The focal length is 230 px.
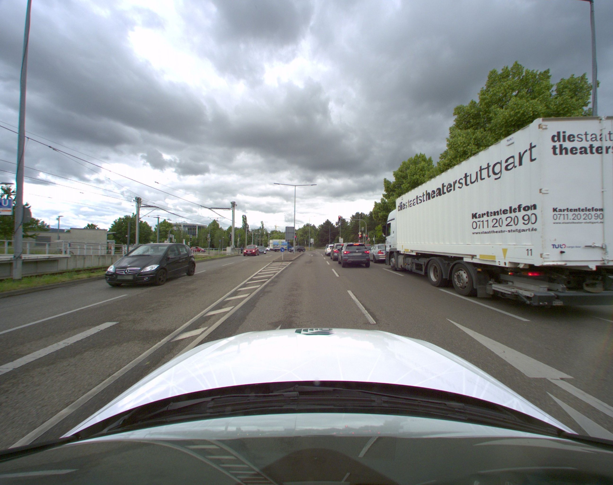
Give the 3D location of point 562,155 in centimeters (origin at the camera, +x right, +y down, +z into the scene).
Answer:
(454, -152, 413)

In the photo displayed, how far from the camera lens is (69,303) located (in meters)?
6.01

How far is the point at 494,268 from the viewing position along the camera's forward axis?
5998 millimetres

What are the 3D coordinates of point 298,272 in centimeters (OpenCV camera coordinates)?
(-67, 162, 1219)

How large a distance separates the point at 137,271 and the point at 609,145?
12.8 metres

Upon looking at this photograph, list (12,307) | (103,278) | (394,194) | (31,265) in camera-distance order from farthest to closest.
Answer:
1. (394,194)
2. (31,265)
3. (103,278)
4. (12,307)

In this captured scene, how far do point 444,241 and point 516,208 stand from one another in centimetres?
273

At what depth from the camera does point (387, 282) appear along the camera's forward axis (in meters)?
8.62

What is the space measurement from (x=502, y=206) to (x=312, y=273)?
26.6 feet

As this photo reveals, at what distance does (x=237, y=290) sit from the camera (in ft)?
24.7

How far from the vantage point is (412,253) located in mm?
9707

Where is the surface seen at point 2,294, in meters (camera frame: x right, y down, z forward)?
(-9.08, 1.54, 6.76)

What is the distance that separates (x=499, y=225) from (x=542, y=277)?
138 centimetres

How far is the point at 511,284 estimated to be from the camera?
516cm

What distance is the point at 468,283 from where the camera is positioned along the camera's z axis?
6231mm

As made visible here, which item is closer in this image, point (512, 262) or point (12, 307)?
point (512, 262)

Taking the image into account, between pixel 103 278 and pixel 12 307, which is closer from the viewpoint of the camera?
pixel 12 307

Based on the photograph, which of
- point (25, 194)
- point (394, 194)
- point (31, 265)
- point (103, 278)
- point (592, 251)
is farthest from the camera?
point (394, 194)

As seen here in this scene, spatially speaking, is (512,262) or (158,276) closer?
(512,262)

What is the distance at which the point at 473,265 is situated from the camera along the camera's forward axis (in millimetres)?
6126

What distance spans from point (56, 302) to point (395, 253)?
12612mm

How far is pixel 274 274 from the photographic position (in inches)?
449

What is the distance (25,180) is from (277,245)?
5474 centimetres
